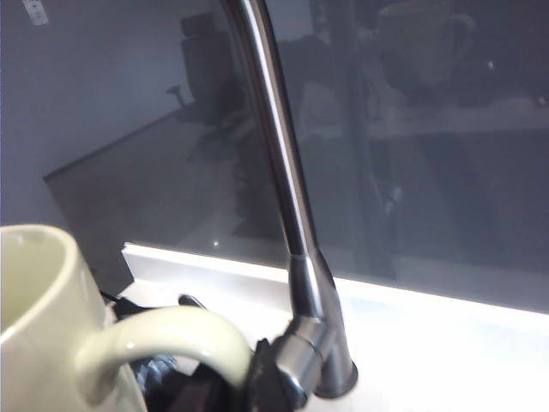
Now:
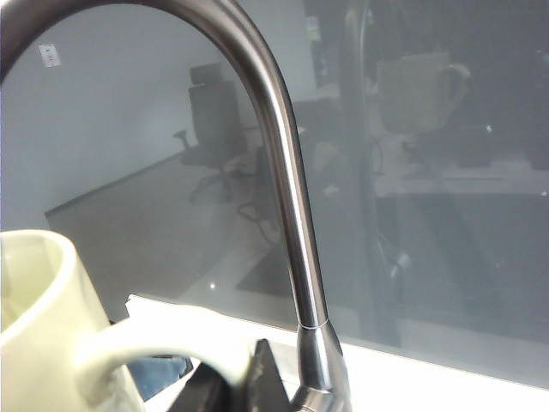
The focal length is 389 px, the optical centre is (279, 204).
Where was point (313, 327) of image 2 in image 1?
[303, 256]
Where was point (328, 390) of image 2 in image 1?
[320, 319]
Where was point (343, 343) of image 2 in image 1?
[336, 277]
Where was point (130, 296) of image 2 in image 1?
[126, 243]
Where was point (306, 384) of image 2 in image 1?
[298, 313]
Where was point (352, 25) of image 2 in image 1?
out of view
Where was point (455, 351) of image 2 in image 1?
[449, 278]
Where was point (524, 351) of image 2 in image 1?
[519, 274]
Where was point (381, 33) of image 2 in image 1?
out of view
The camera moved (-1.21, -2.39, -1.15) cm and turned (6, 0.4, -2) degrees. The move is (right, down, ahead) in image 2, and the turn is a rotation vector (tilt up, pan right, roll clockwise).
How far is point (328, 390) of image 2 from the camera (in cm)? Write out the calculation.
In image 1: (320, 319)
Lens distortion: small
With the camera's turn undone = (320, 319) rotated by (-6, -0.4, 2) degrees = (314, 366)
Shift in y = 366 - 390 = -24 px
Pixels from centre = 366 - 204 = 162 px
Depth = (focal length * move down - pixels from centre * move ahead) / shift = (389 * (-2.39) - 162 * (-1.15)) / (-24) = (-929.71 - (-186.3)) / (-24) = -743.41 / (-24) = 31.0 cm
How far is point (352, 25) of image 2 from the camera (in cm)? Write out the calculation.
In image 1: out of view, so can't triangulate
Estimated depth ~ 27.1 cm
